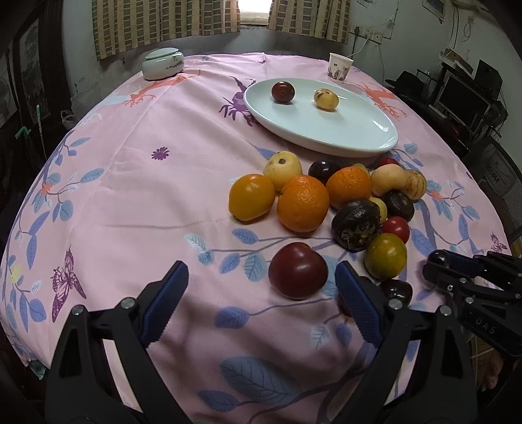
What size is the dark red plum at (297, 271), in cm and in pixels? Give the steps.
Actual span ≈ 3.7 cm
Edge pixels: (280, 294), (314, 250)
Span in the image = √((314 − 280)² + (294 − 250)²) = 56 px
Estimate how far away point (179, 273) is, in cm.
10.0
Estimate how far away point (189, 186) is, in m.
0.20
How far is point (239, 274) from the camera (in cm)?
14.5
